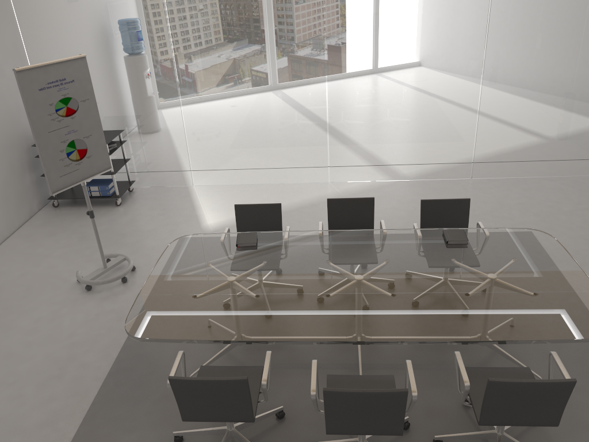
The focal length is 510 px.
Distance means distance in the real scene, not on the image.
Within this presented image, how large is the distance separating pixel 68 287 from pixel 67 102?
5.87ft

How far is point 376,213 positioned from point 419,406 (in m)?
2.92

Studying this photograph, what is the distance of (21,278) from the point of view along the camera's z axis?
517cm

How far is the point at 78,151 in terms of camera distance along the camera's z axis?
452 centimetres

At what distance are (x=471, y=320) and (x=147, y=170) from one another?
5.18 metres

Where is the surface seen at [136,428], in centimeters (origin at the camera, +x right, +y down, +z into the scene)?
(-105, 138, 339)

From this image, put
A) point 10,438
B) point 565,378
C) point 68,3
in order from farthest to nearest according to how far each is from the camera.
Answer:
point 68,3 → point 10,438 → point 565,378

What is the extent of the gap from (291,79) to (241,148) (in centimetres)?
114

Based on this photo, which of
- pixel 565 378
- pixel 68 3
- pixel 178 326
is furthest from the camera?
pixel 68 3

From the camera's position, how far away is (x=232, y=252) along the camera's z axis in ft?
13.0

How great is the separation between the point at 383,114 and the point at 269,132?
148cm

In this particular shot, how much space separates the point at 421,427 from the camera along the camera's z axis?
3267 millimetres

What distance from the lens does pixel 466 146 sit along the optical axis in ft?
21.6

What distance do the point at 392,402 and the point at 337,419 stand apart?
0.32 m

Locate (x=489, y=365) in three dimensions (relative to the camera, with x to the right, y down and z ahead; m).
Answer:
(1.42, 1.05, 3.72)

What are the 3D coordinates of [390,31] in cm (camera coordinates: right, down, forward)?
(113, -222, 599)

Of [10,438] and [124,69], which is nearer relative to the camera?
[10,438]

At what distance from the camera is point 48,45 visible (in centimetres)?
633

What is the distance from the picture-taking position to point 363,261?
12.2 feet

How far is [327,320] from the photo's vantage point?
314 cm

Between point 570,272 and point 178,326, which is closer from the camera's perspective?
point 178,326

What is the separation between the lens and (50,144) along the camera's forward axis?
14.0ft

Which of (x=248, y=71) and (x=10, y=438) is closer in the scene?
(x=10, y=438)
